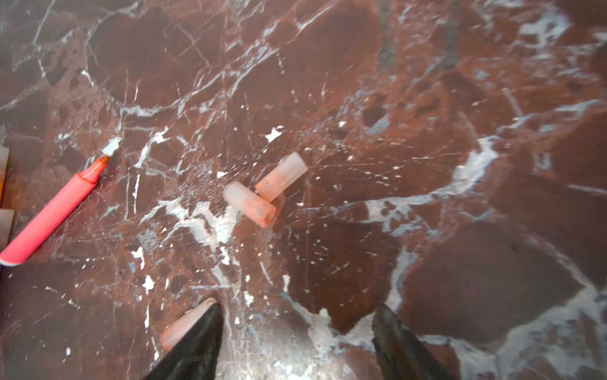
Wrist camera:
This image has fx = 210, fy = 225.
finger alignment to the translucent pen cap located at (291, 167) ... Left by 1 mm, up by 36 mm
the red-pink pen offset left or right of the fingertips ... Left by 187 mm
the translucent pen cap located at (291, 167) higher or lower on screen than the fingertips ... Higher
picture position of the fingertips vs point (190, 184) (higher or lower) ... Lower
